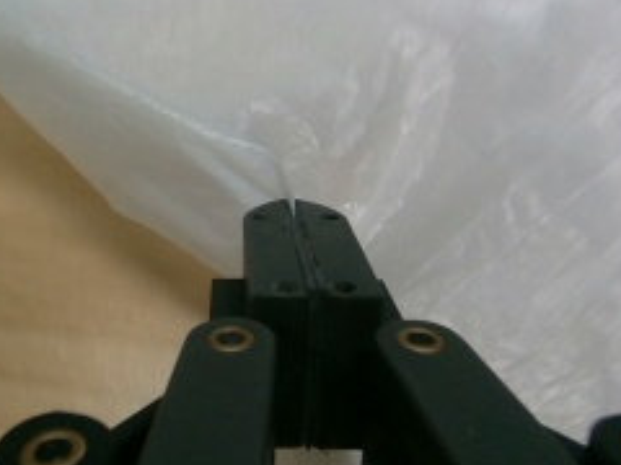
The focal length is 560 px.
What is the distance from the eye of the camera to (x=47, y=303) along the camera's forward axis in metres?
0.123

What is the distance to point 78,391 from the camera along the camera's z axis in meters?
0.112

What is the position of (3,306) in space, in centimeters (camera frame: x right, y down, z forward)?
(-7.0, 1.7, 12.2)

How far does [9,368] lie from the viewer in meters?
0.114

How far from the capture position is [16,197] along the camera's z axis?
14.0cm

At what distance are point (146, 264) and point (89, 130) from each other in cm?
4.5

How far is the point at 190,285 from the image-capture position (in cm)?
12.0

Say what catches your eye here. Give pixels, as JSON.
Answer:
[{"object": "thin film", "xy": [265, 166]}]

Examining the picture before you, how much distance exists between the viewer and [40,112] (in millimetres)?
152

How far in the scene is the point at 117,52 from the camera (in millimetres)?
174

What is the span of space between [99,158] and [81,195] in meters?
0.011

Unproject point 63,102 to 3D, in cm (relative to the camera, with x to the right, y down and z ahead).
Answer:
(-7.1, -3.7, 15.2)

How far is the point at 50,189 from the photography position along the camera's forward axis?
14.3 cm
